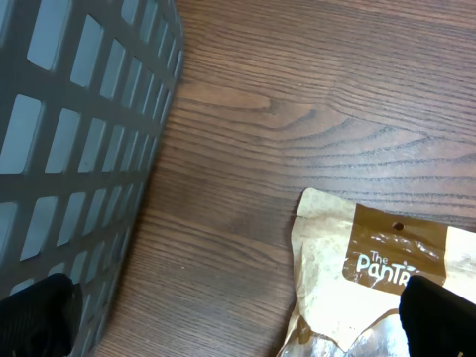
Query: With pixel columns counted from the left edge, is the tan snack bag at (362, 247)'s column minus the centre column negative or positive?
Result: positive
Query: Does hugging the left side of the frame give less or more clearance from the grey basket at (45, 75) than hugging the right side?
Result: less
